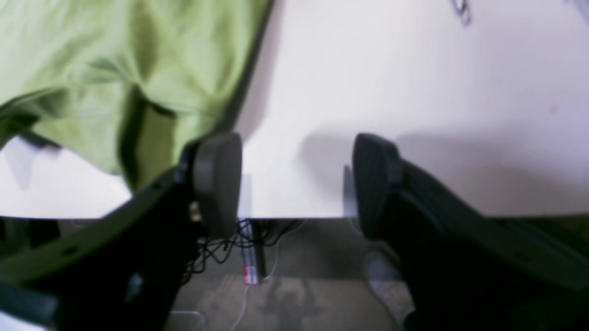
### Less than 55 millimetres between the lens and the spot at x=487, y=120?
no

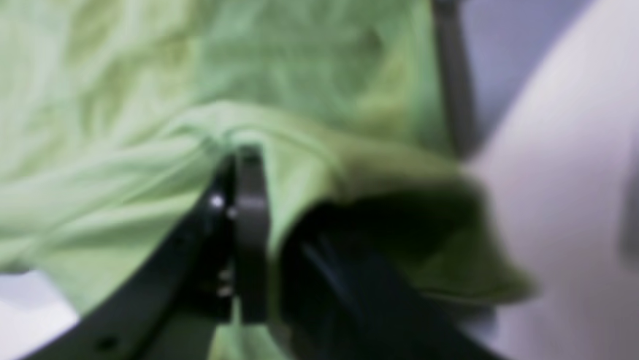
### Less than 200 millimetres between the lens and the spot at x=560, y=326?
yes

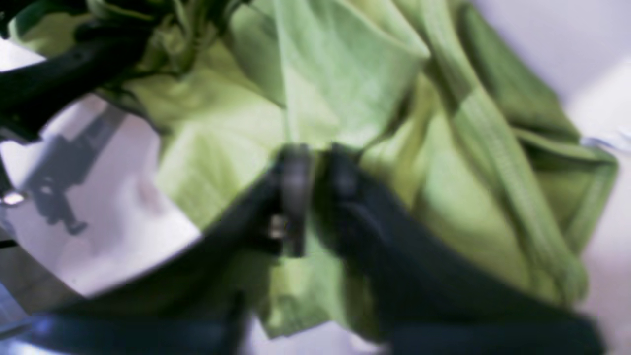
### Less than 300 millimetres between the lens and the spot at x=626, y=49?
yes

